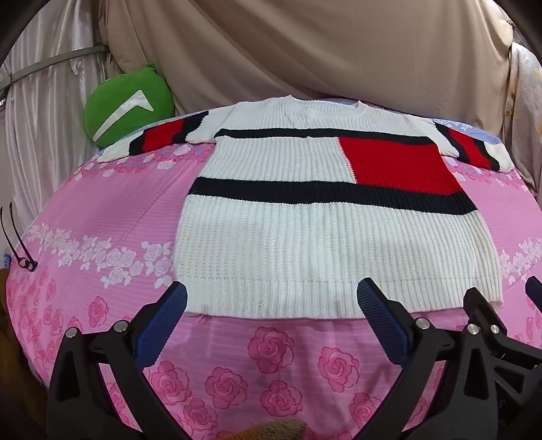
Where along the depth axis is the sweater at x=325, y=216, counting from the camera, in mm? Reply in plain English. The camera is 221mm from the sweater at x=325, y=216.
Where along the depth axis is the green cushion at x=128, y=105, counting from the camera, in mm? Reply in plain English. The camera is 510mm from the green cushion at x=128, y=105.
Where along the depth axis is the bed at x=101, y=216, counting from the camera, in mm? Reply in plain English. The camera is 269mm from the bed at x=101, y=216.
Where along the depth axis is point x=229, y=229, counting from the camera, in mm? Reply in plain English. The camera is 218mm from point x=229, y=229.
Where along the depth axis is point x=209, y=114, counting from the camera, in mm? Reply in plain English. The camera is 462mm from point x=209, y=114.
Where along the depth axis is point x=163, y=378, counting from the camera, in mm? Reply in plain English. The camera is 118mm from point x=163, y=378.
